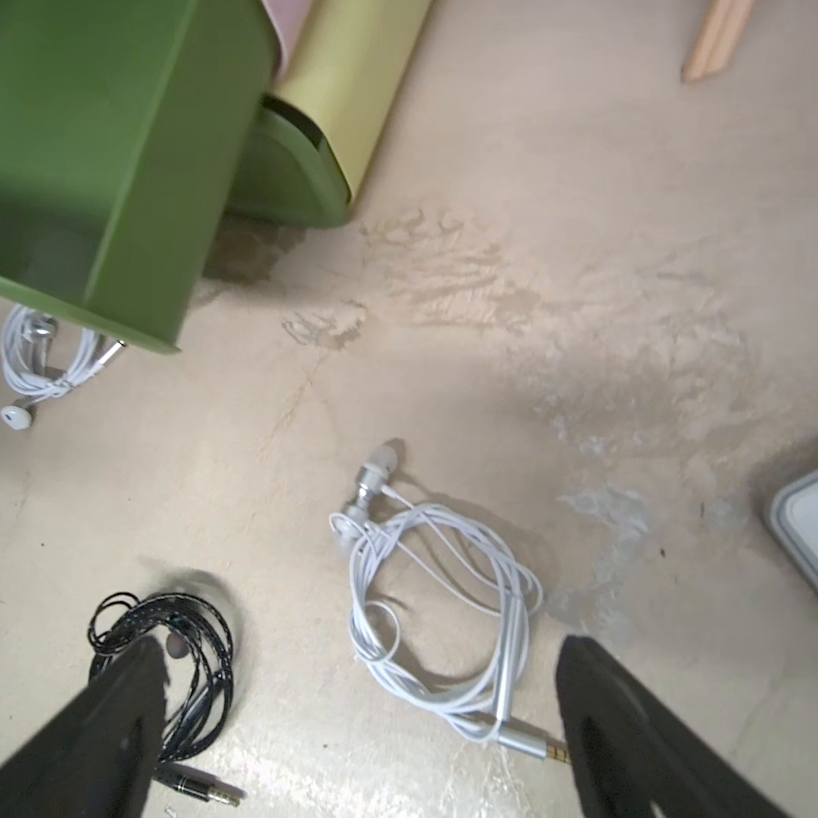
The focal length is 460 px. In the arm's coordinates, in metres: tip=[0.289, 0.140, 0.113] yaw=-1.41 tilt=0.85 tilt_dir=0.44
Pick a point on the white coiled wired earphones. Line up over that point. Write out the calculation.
White coiled wired earphones: pixel (432, 609)
Going straight down, the gripper lands at: (439, 627)
Error right in the picture ≈ -0.002 m
Error up in the picture ≈ 0.006 m
Picture right, in the arm's axes = (cos(yaw), sin(yaw)) = (cos(-1.41), sin(-1.41)) = (0.160, -0.987)
Picture up, in the arm's axes = (-sin(yaw), cos(yaw)) = (0.987, 0.160)
Move = error right × picture right + error up × picture up = -0.002 × (0.160, -0.987) + 0.006 × (0.987, 0.160) = (0.006, 0.003) m
New position = tip + move = (0.289, 0.140) + (0.006, 0.003) = (0.295, 0.143) m
Length of the move = √(0.006² + 0.003²) = 0.007 m
Already lined up (within 0.02 m)? 0.007 < 0.02, so yes
